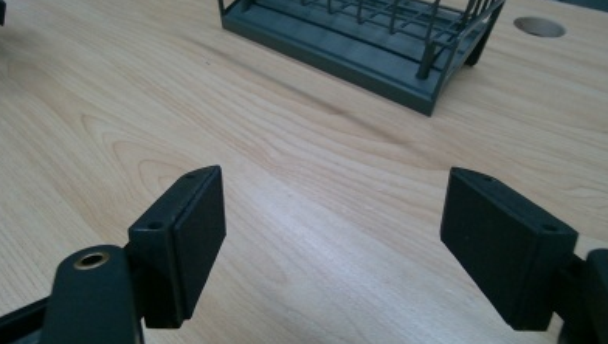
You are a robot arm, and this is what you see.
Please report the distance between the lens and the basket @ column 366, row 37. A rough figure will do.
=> The camera is 28cm from the basket @ column 366, row 37.
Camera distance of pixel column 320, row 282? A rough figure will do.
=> 16cm or so.
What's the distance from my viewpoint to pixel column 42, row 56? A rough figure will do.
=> It's roughly 31cm from the lens.
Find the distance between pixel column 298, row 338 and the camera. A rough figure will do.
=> Pixel column 298, row 338 sits about 14cm away.
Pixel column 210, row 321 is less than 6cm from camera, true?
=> no
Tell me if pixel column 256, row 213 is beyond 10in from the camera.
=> no
